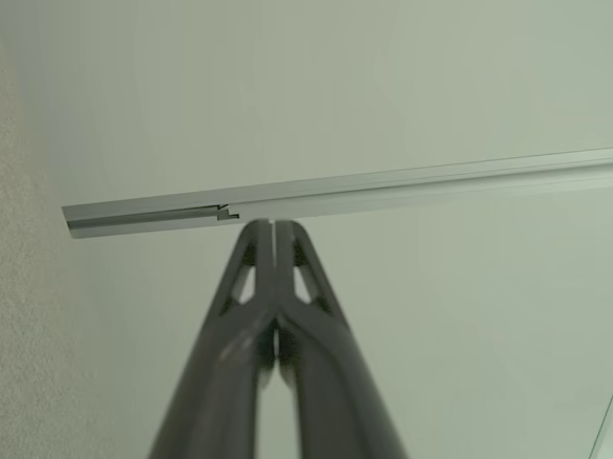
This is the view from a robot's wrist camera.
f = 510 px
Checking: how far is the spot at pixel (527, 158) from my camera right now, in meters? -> Its depth is about 0.806 m.
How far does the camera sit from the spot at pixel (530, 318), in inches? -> Roughly 39.8 in.
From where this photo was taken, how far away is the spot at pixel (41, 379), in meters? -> It's about 0.339 m away.
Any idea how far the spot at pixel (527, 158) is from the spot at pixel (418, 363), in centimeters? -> About 45.6 cm.
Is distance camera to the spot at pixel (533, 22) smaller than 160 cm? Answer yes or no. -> yes
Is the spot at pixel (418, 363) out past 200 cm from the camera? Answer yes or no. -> no
